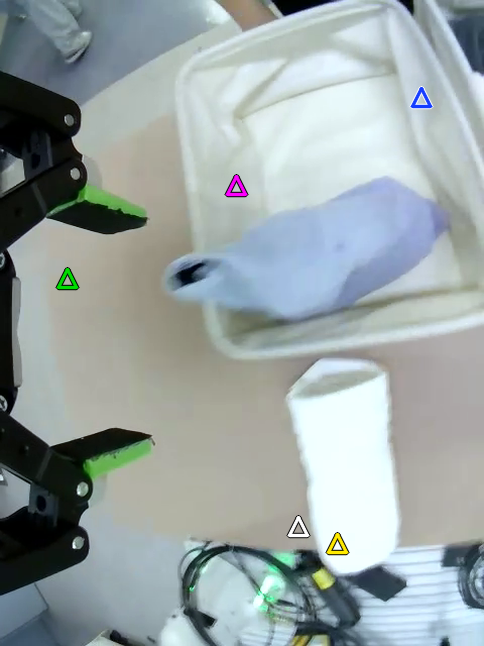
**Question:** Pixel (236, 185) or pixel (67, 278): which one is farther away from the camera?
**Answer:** pixel (67, 278)

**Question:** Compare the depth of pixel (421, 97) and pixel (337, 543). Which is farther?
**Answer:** pixel (337, 543)

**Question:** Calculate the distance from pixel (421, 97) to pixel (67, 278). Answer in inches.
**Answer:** 20.9

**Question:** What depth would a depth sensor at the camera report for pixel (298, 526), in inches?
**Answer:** 15.8

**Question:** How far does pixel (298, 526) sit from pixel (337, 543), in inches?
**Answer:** 4.0

